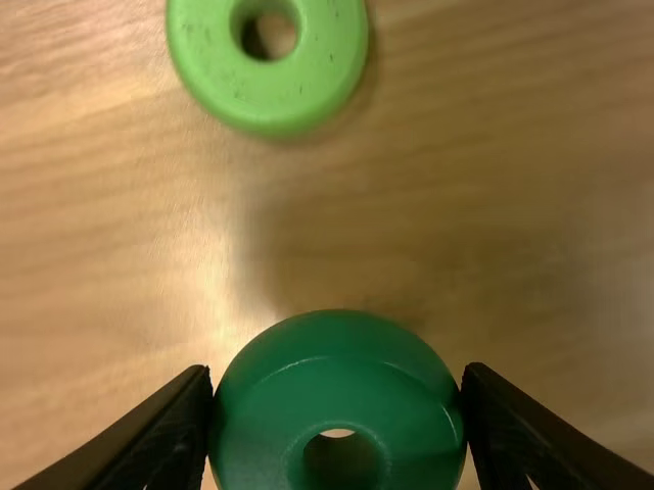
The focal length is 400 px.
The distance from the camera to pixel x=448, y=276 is 0.134 metres.
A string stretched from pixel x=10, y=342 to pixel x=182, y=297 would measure 0.062 metres.
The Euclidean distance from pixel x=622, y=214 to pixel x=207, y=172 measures 0.135 metres.
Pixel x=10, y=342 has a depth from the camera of 0.135 metres.
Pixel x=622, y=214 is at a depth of 0.130 metres.
